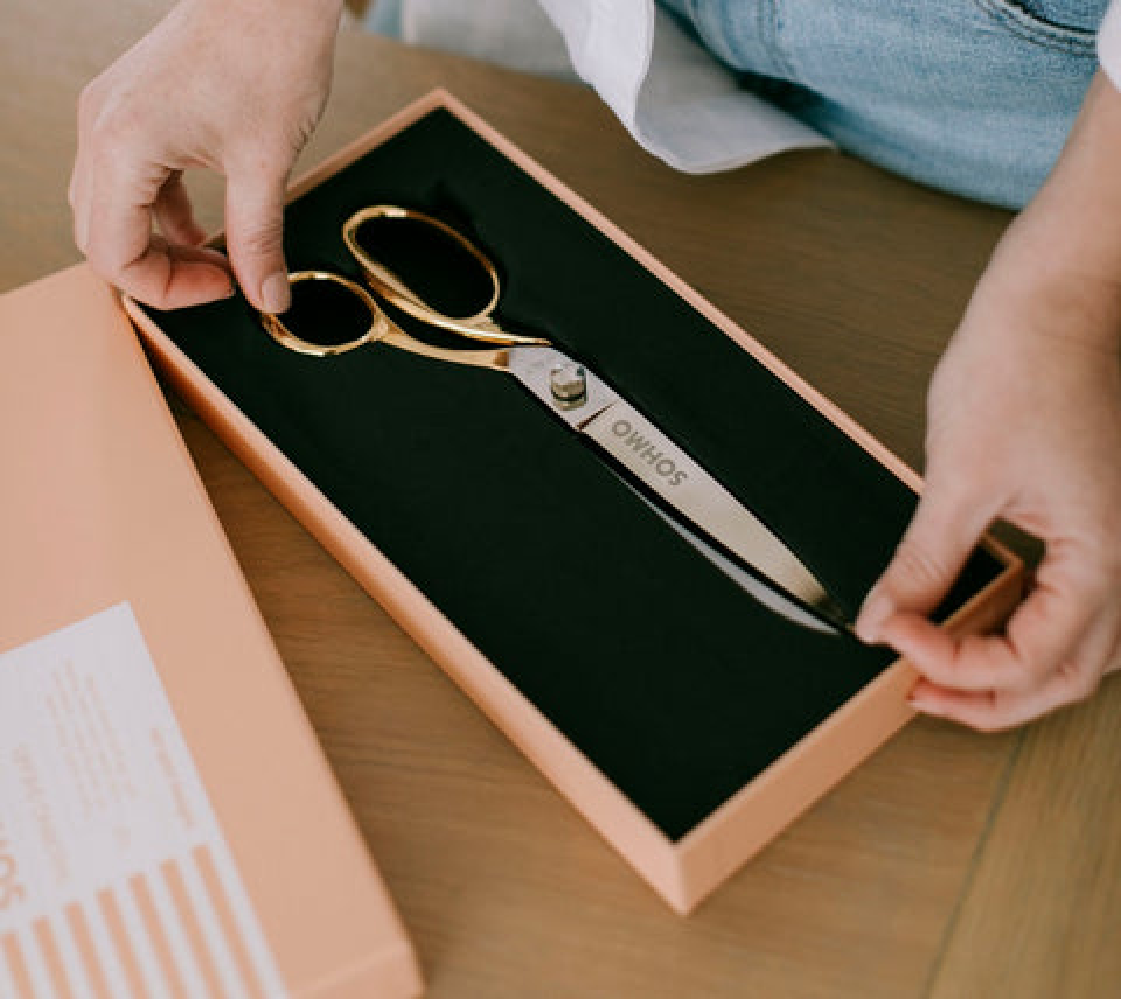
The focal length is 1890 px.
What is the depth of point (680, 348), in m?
0.679
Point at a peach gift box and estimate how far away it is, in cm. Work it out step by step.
Position in the image: (556, 526)
Opposite edges: (290, 204), (837, 778)
Span in pixels = √((837 − 290)² + (778 − 204)²) = 793 px
Real span ≈ 26.9 cm
Distance from the camera = focal length × real span / span in pixels = 1890 × 26.9 / 793 = 64.1 cm
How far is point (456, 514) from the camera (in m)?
0.645
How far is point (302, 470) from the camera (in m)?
0.657
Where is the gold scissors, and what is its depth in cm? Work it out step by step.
Position in the image: (552, 388)
Opposite edges: (346, 243), (851, 626)
Span in pixels = √((851 − 346)² + (626 − 243)²) = 634 px
Real span ≈ 22.1 cm
Distance from the camera = focal length × real span / span in pixels = 1890 × 22.1 / 634 = 65.9 cm
